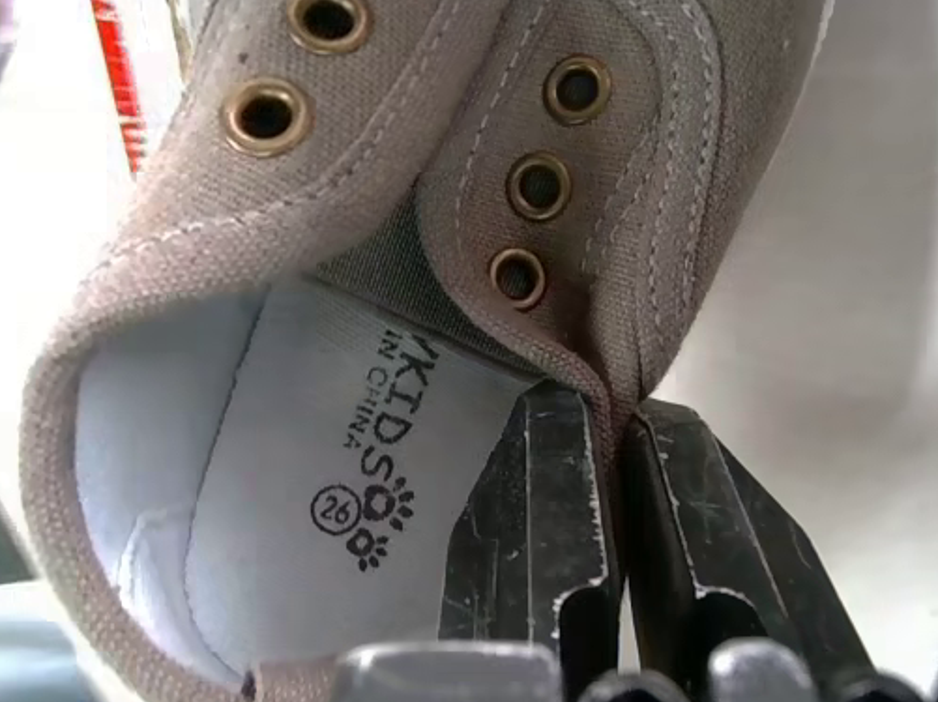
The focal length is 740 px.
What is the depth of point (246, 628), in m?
0.10
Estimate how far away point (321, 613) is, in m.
0.11
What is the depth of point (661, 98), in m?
0.09
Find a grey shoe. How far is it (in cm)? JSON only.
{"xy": [457, 165], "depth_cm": 9.4}
